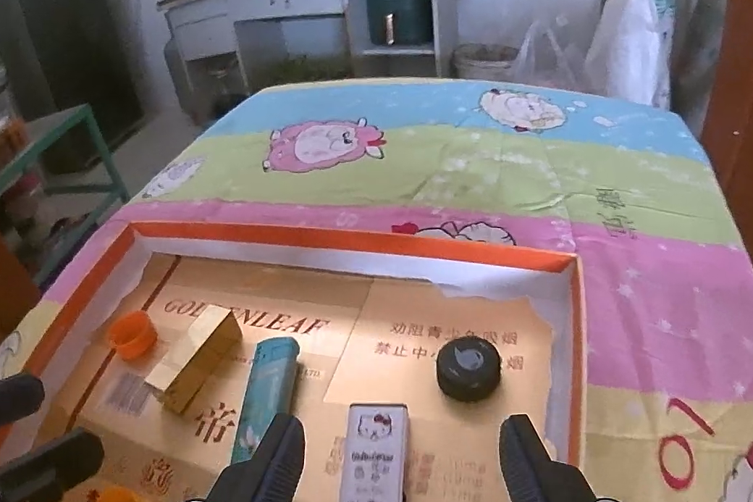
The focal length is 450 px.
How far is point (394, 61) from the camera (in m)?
1.52
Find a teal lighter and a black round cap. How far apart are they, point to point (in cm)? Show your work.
Teal lighter: at (264, 395), depth ≈ 19.3 cm
Black round cap: at (470, 367), depth ≈ 19.6 cm
Difference across the image ≈ 9.3 cm
Depth difference = 19.6 - 19.3 = 0.3 cm
Distance = sqrt(difference across the image^2 + depth difference^2) = sqrt(9.3^2 + 0.3^2) = 9.3 cm
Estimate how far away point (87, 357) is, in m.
0.24
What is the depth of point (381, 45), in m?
1.49
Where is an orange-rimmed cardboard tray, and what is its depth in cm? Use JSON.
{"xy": [572, 361], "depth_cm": 18.8}
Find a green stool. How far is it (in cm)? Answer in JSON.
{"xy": [102, 150], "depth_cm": 126.9}
